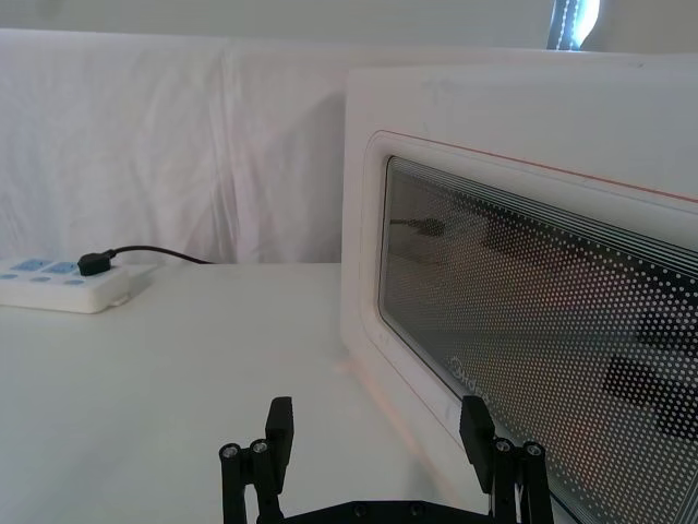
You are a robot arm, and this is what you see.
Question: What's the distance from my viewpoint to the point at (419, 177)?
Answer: About 0.263 m.

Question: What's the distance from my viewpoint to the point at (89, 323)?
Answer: About 0.465 m.

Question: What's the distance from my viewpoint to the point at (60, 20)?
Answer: About 0.676 m.

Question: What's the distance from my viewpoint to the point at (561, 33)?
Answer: About 0.799 m.

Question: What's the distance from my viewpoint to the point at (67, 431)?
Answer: About 0.319 m.

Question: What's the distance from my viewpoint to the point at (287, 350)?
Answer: About 0.421 m.

